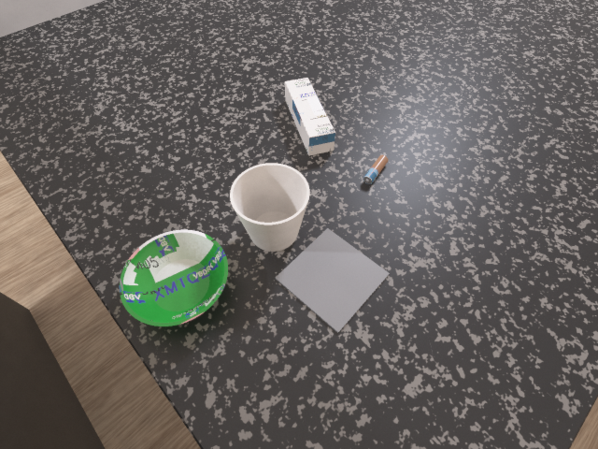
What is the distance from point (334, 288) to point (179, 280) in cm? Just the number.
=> 17.9
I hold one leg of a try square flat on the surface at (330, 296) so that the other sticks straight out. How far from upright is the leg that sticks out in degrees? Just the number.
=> 0
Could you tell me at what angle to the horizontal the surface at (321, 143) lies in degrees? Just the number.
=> 90
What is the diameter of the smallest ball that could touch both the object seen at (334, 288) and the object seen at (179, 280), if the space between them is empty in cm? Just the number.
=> 5.8
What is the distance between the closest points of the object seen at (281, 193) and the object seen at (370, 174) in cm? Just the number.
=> 11.3
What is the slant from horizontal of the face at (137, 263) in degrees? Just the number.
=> 55
